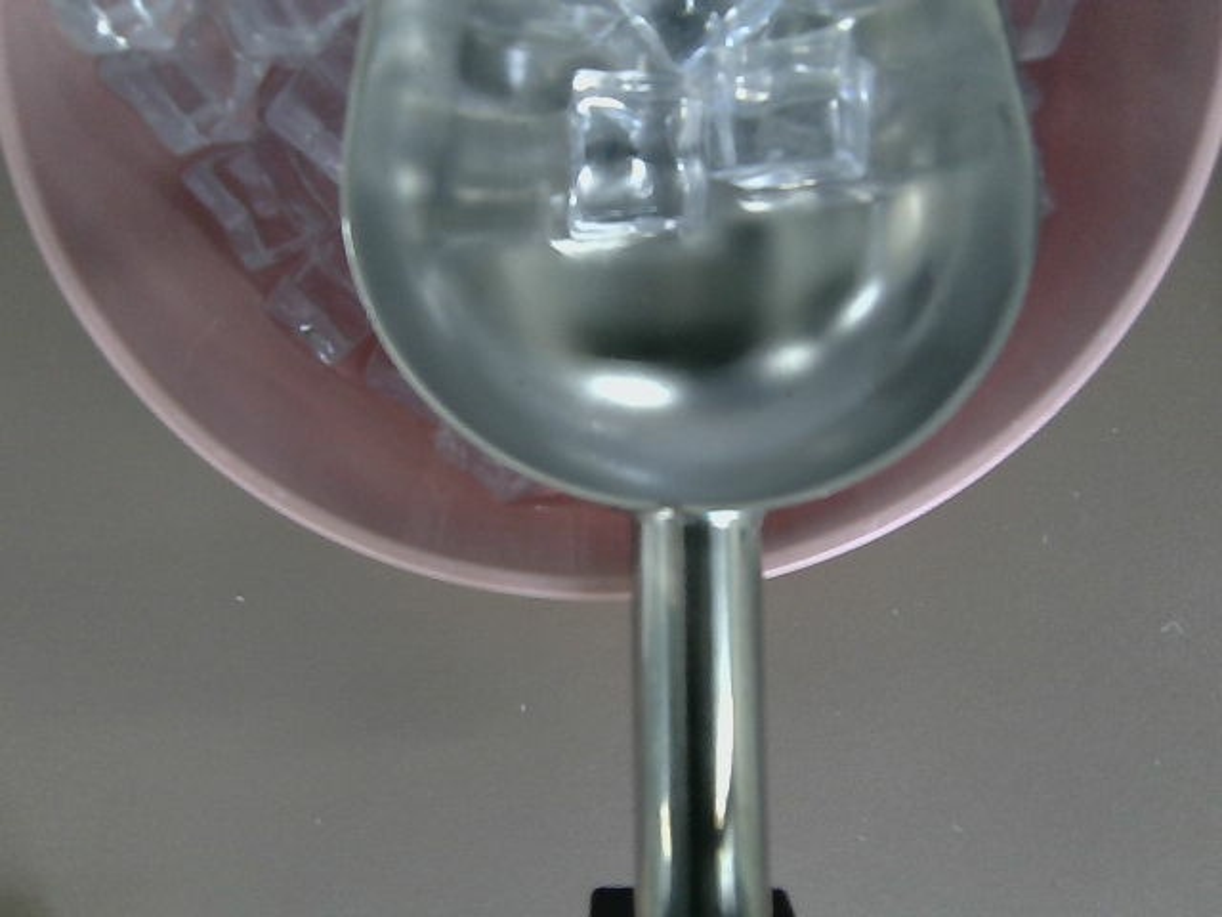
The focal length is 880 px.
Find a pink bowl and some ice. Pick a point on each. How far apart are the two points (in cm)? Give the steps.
Pink bowl: at (325, 449), depth ≈ 16.8 cm
Ice: at (634, 123), depth ≈ 14.1 cm
Difference across the image ≈ 7.8 cm
Depth difference = 16.8 − 14.1 = 2.7 cm
Straight-line distance = √(difference across the image² + depth difference²) = √(7.8² + 2.7²) = 8.3 cm
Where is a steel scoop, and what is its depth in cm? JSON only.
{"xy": [715, 358], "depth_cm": 13.9}
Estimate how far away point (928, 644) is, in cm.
23.3
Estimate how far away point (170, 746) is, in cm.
24.1
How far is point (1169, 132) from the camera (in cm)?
15.0
